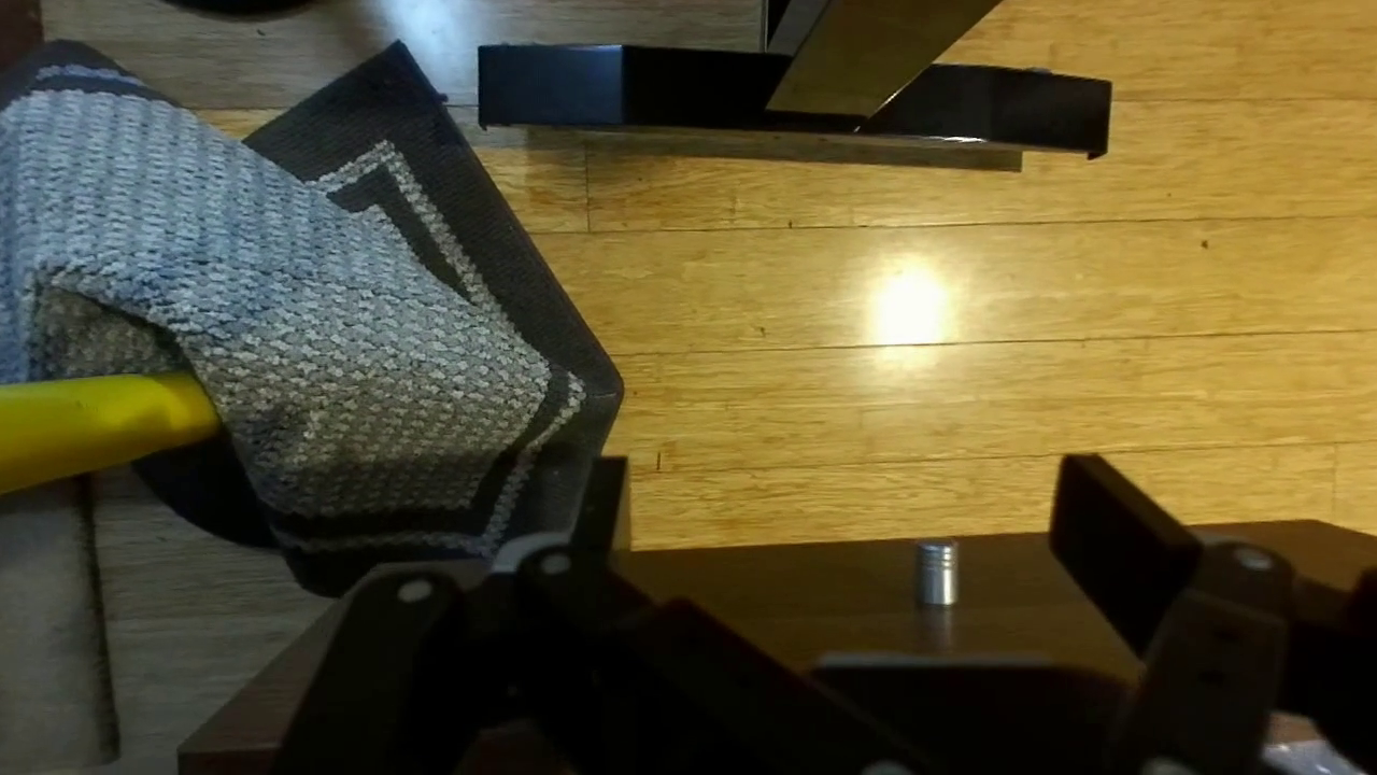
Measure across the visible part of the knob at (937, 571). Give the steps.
Real size ≈ 1.8 cm
Edges: (937, 540), (937, 607)
Size in the image = 607 - 540 = 67 px
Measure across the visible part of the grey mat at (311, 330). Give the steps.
Real size ≈ 54.0 cm
Edges: (311, 95), (311, 591)
Size in the image = 591 - 95 = 496 px
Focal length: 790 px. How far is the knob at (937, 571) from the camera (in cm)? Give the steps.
Depth = focal length · real size / size in the image = 790 · 1.8 / 67 = 21.2 cm
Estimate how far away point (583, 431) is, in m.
0.863
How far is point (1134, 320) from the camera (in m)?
0.919
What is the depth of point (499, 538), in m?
0.899
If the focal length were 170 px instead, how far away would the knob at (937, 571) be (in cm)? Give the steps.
Depth = focal length · real size / size in the image = 170 · 1.8 / 67 = 4.6 cm
